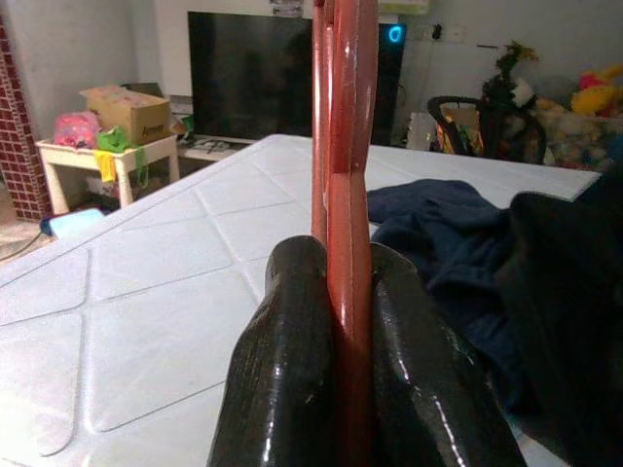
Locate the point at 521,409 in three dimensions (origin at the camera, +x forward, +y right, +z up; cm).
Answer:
(20.0, 10.4, -9.0)

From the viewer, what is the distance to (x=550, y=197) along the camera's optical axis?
0.685 feet

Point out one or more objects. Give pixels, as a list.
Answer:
- dark TV screen (249, 87)

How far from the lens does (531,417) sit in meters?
0.204

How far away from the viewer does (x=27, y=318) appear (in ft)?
0.856

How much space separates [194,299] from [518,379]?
21.6 centimetres

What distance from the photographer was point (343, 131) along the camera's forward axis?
84 millimetres

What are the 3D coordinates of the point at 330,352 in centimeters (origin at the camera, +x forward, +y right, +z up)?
(6.0, 0.2, -1.8)

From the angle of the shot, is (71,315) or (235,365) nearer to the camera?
(235,365)

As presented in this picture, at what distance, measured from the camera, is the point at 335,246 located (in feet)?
0.246

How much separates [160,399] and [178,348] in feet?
0.131

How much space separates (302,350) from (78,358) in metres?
0.230

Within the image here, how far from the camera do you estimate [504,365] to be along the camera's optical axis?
7.59 inches

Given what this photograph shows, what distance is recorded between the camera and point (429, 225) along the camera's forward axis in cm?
33.1

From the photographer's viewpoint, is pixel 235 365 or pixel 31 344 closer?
pixel 235 365

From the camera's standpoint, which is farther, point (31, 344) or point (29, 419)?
point (31, 344)

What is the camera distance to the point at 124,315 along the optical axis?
272mm

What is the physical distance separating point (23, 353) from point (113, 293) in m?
0.070
